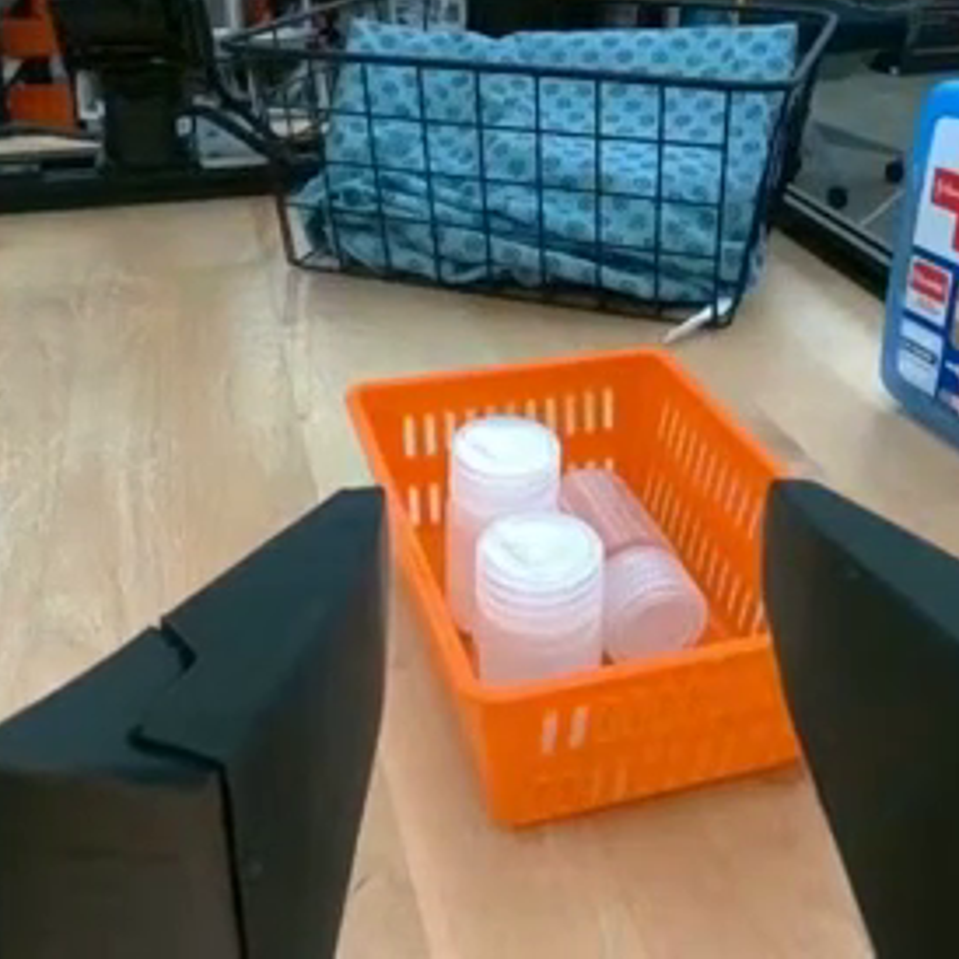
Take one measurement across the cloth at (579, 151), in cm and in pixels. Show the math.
Real size ≈ 22.2 cm
Edge pixels: (327, 126), (776, 171)
Size in pixels = √((776 − 327)² + (171 − 126)²) = 451 px
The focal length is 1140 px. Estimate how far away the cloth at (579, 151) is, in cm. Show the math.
Distance from the camera = focal length × real size ÷ size in pixels = 1140 × 22.2 ÷ 451 = 56.1 cm
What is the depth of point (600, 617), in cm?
28.5
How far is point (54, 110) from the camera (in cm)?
271.4
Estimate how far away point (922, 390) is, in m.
0.45
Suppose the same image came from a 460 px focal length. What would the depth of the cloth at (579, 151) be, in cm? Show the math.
Distance from the camera = focal length × real size ÷ size in pixels = 460 × 22.2 ÷ 451 = 22.6 cm
